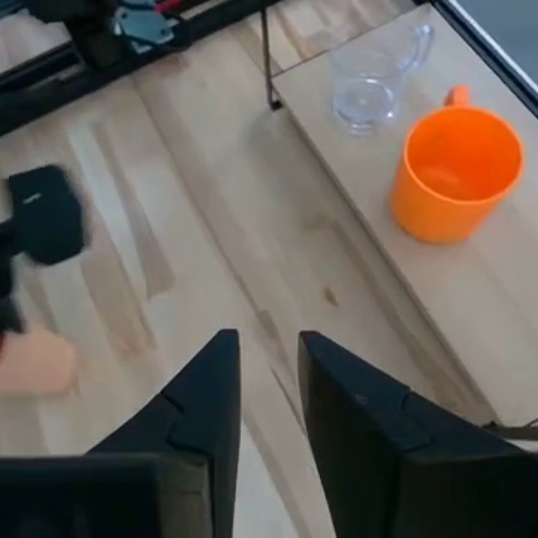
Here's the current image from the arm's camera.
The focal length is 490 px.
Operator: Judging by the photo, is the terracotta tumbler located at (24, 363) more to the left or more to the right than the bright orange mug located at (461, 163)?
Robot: left
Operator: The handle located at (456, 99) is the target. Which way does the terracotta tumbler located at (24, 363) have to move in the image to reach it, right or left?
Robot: right
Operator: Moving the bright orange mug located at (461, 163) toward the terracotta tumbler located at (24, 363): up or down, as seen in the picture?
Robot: down
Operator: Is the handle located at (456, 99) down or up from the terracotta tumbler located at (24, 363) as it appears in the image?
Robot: up
